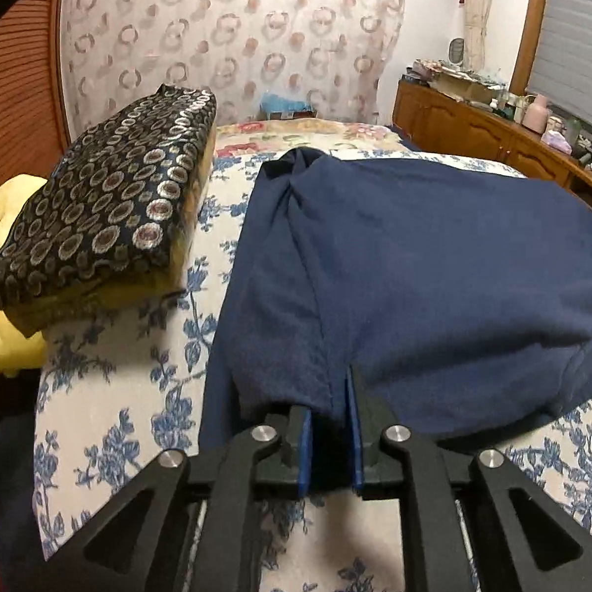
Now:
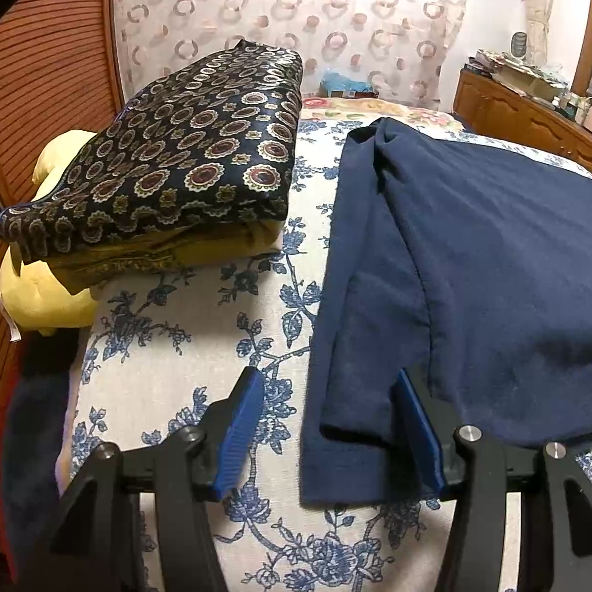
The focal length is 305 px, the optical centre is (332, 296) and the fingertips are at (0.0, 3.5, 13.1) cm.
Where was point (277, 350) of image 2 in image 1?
[180, 375]
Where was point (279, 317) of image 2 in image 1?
[182, 347]
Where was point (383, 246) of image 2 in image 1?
[280, 273]
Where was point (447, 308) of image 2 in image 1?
[339, 322]
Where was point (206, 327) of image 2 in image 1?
[127, 359]
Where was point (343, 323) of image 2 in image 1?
[232, 350]
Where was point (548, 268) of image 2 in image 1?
[455, 271]
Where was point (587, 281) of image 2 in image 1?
[501, 280]
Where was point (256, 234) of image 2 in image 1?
[156, 279]
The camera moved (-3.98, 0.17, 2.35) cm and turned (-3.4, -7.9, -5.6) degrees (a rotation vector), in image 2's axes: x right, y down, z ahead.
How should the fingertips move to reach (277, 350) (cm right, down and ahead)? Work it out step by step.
Match in image 1: (180, 375)
Lens distortion: too large to triangulate
Estimated depth ≈ 13.6 cm
Right of the camera = (x − centre x) × depth / focal length = (277 − 332) × 13.6 / 305 = -2.5 cm
Down from the camera = (y − centre y) × depth / focal length = (350 − 296) × 13.6 / 305 = 2.4 cm
Offset = (right, down, depth) − fingertips = (-2.5, 2.4, 13.6) − (0.0, 3.5, 13.1) = (-2.5, -1.1, 0.5) cm
Between the fingers? maybe
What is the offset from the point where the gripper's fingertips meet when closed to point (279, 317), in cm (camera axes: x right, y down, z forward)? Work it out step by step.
Match in image 1: (182, 347)
Lens distortion: too large to triangulate
Estimated depth ≈ 14.8 cm
Right of the camera = (x − centre x) × depth / focal length = (279 − 332) × 14.8 / 305 = -2.6 cm
Down from the camera = (y − centre y) × depth / focal length = (317 − 296) × 14.8 / 305 = 1.0 cm
Offset = (right, down, depth) − fingertips = (-2.6, 1.0, 14.8) − (0.0, 3.5, 13.1) = (-2.6, -2.5, 1.7) cm
Between the fingers? no
